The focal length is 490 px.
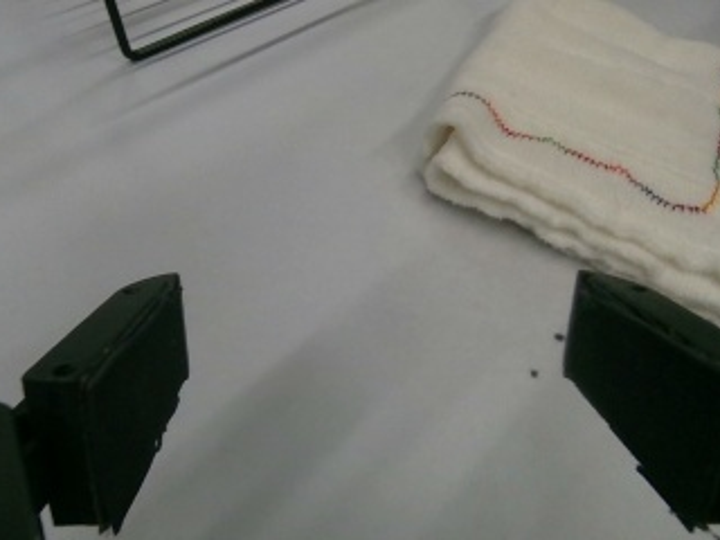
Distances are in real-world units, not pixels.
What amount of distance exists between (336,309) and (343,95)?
4.12 inches

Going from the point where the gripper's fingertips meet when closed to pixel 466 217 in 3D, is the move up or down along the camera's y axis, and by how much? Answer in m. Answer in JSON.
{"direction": "up", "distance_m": 0.027}

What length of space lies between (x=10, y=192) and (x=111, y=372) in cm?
14.0

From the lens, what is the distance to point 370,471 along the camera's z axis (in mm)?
135

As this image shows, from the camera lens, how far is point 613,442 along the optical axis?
0.491ft

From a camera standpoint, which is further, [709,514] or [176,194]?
[176,194]

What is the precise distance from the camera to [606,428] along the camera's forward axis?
152 millimetres

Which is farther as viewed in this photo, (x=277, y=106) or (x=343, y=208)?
(x=277, y=106)

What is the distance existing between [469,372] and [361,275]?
0.153 feet

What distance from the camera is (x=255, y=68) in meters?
0.216

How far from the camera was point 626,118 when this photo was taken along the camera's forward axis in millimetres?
203

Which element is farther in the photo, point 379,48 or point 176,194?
point 379,48

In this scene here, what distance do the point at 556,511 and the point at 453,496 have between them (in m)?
0.029

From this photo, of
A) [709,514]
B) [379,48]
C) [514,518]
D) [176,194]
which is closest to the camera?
[709,514]

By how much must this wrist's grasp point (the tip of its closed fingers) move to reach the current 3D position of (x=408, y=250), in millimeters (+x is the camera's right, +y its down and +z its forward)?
(16, -14, 62)

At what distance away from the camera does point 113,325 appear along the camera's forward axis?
0.240 ft

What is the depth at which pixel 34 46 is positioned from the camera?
0.205 meters

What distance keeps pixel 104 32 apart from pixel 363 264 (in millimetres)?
166

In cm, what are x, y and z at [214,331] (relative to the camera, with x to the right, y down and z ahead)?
(-4.5, 1.9, 14.9)

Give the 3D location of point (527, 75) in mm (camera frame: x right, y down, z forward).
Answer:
(69, -81, 207)

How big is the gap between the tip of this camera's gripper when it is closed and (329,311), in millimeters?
47

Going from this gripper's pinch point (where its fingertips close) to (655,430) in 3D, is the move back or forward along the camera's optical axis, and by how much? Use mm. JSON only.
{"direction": "back", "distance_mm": 36}

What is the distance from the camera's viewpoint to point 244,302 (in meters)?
0.156

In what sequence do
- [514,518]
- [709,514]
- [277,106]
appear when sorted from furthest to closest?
[277,106] > [514,518] > [709,514]

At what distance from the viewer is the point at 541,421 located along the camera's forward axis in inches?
5.90

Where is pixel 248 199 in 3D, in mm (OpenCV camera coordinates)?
(-41, -26, 178)

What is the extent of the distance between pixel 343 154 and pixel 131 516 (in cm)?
14.2
